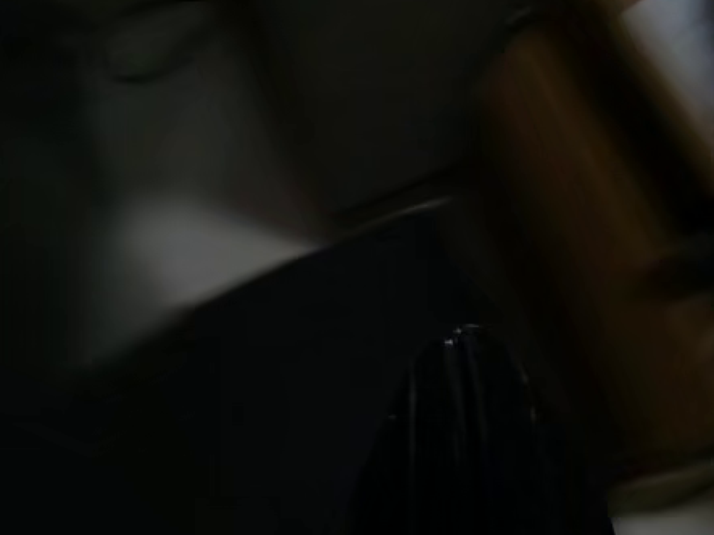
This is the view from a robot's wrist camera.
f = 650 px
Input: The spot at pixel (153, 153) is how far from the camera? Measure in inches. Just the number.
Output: 33.3
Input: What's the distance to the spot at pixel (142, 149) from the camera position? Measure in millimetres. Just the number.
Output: 847
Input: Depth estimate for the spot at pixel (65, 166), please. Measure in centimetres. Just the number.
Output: 85.8
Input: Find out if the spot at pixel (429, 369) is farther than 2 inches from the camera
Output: yes
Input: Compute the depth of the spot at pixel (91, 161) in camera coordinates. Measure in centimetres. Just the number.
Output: 85.5
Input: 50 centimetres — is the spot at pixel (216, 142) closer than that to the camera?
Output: no
